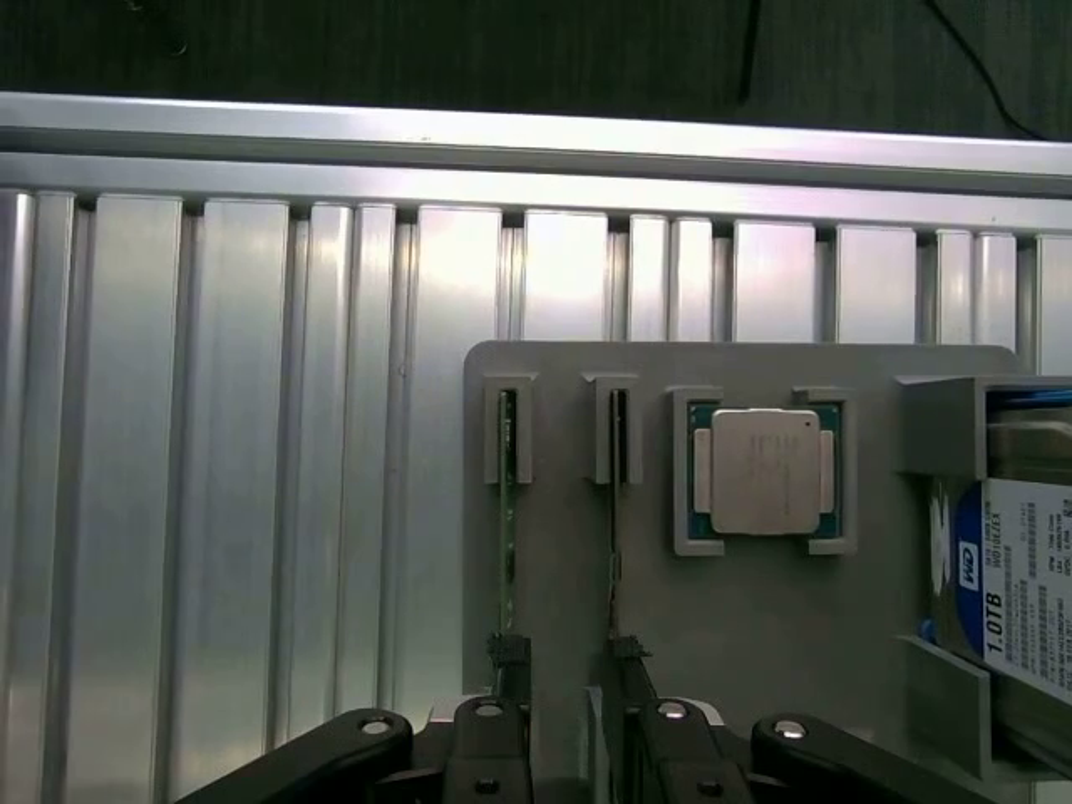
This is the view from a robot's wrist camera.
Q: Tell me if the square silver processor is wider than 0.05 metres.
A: No.
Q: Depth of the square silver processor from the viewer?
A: Roughly 0.226 metres.
